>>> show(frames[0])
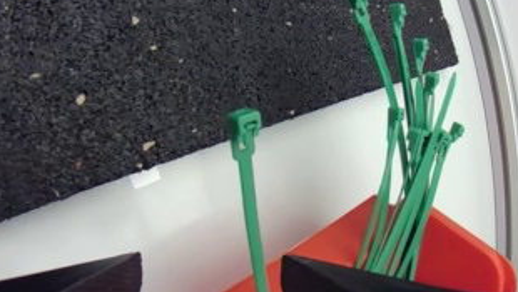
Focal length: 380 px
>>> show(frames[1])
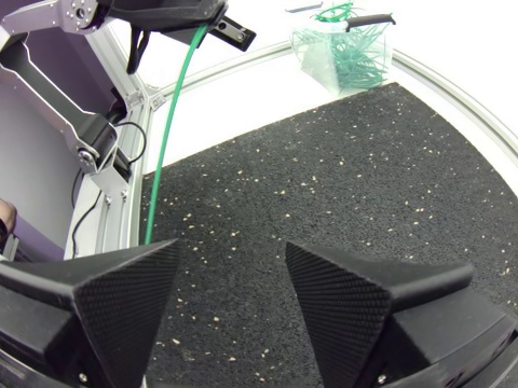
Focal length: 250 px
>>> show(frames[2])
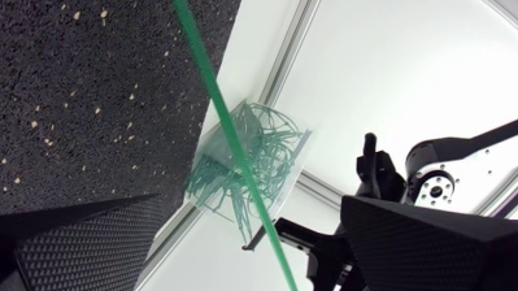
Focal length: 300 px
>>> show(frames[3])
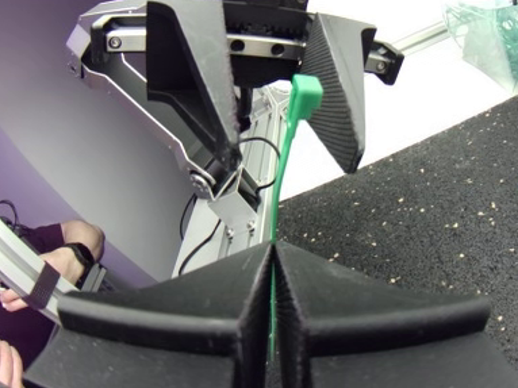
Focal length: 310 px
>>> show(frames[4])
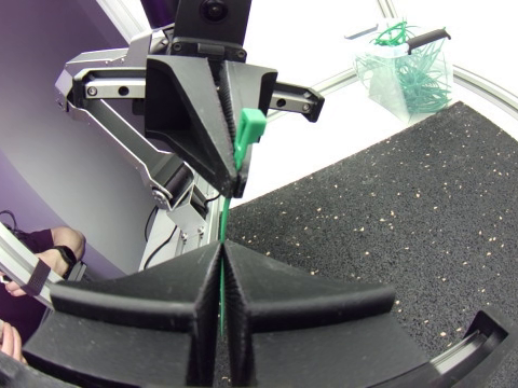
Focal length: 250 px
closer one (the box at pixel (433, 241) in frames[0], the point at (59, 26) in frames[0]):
The point at (59, 26) in frames[0]
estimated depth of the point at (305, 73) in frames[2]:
29.4 in
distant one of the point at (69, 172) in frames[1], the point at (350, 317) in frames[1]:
The point at (69, 172) in frames[1]
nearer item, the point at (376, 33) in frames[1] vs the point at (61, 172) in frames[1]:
The point at (376, 33) in frames[1]
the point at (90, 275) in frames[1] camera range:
1.9 in
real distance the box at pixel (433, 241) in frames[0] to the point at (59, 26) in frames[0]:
8.5 in
